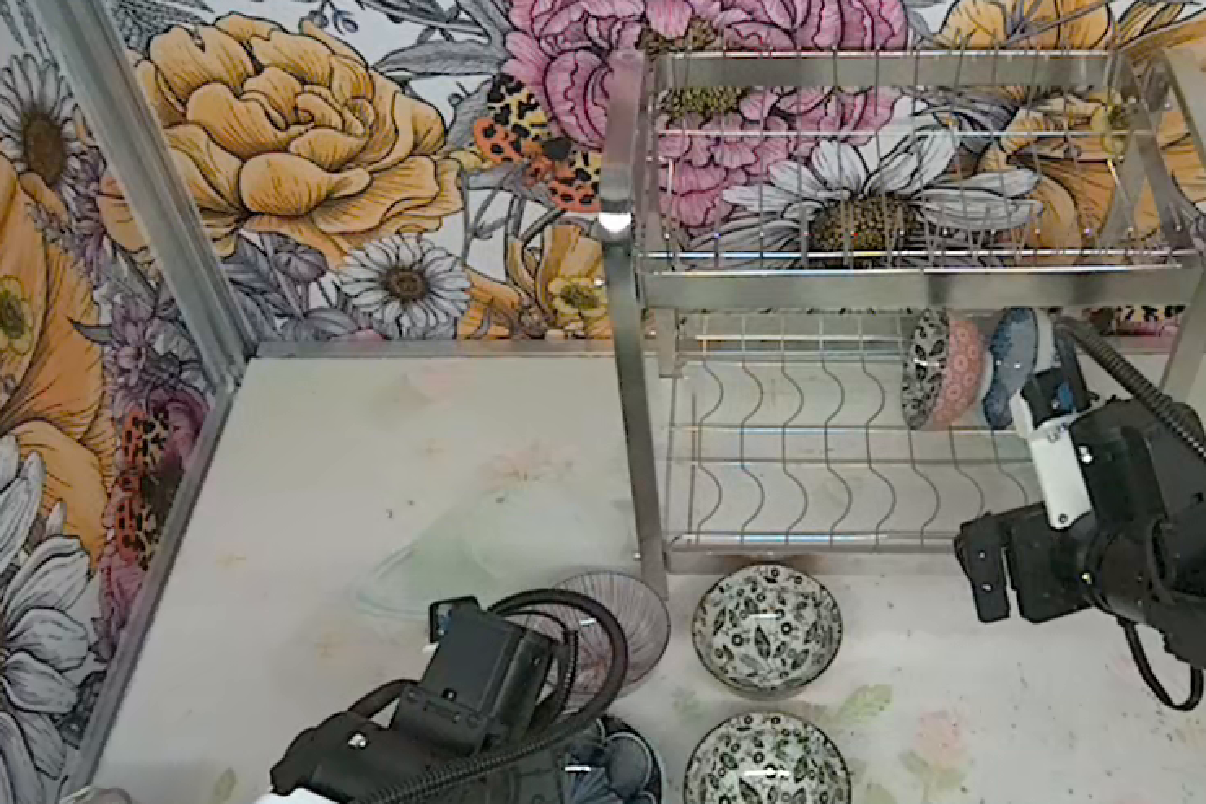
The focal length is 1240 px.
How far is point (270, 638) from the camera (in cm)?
101.2
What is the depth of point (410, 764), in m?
0.582
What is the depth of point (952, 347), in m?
1.056
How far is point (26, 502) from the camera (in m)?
0.925
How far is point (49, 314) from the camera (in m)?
0.954
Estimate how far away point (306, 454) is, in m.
1.135
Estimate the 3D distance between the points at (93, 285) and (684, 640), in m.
0.571
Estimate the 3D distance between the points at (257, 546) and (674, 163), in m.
0.493
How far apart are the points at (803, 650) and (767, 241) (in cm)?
40.1
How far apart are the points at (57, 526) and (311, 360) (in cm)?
32.4
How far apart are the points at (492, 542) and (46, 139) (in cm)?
46.6
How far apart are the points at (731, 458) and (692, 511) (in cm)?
5.9
